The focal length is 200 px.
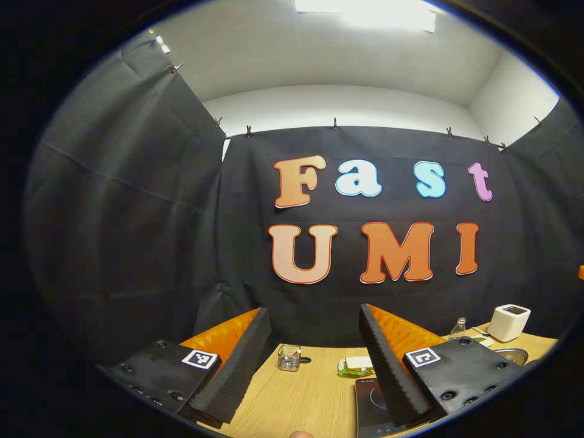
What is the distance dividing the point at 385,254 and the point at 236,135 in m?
1.21

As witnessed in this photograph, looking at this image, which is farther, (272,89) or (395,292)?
(272,89)

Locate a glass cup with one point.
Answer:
(289,357)

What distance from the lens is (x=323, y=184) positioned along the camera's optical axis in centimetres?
95.1

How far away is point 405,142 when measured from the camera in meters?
0.93

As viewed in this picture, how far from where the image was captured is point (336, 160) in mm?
979

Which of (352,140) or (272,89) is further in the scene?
(272,89)

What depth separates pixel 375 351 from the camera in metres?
0.08

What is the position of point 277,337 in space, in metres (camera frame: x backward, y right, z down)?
(-0.801, -0.086, 0.670)

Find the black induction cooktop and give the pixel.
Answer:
(373, 398)

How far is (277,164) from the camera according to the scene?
105.4cm

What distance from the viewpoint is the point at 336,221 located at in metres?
0.88

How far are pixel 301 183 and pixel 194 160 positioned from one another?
1.806 feet

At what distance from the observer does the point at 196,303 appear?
2.219 feet

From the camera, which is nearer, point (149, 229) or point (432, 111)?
point (149, 229)

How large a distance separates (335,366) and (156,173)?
1.05m

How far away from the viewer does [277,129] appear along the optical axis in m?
1.14

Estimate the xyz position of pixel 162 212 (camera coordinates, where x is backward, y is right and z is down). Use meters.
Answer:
(-0.593, -0.470, -0.030)

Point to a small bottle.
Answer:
[457, 328]

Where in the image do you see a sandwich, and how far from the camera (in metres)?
(355, 365), 0.478 metres

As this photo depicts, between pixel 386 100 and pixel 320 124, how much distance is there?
6.747 feet
